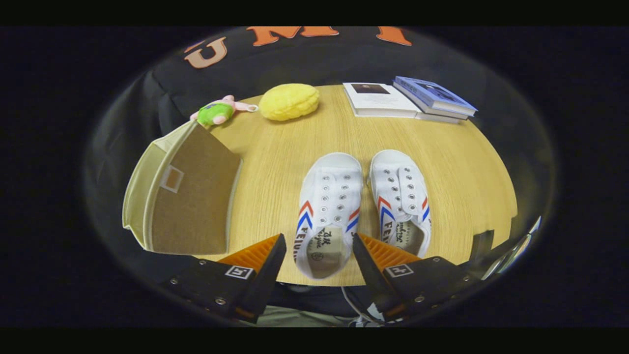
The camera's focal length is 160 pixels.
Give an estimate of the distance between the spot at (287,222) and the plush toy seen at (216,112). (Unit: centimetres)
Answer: About 44.2 centimetres
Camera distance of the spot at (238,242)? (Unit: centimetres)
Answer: About 25.3 centimetres
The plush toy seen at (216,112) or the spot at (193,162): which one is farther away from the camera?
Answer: The plush toy seen at (216,112)
